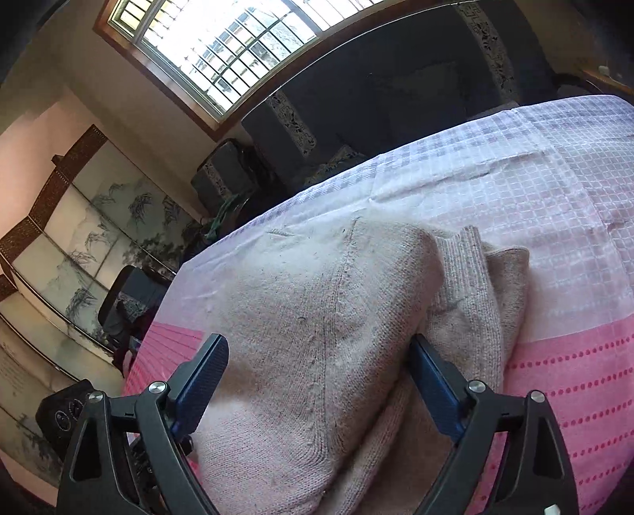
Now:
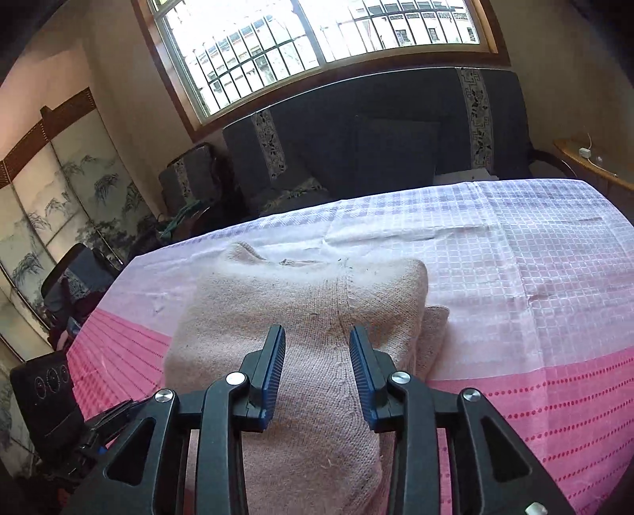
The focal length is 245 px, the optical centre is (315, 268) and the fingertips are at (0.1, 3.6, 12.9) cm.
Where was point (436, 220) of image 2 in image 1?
[486, 154]
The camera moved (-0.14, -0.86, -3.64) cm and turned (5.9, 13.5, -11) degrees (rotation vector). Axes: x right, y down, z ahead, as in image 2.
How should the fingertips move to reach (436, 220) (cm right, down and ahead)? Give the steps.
Match in image 1: (486, 154)
Lens distortion: too large to triangulate
Estimated depth ≈ 29.6 cm
Right of the camera ≈ 16.3 cm
Down from the camera ≈ -6.5 cm
Offset = (right, down, depth) − fingertips = (16.3, -6.5, 29.6) − (0.1, 3.6, 12.9) = (16.2, -10.1, 16.7) cm
Would the fingertips close on that exact spot? no
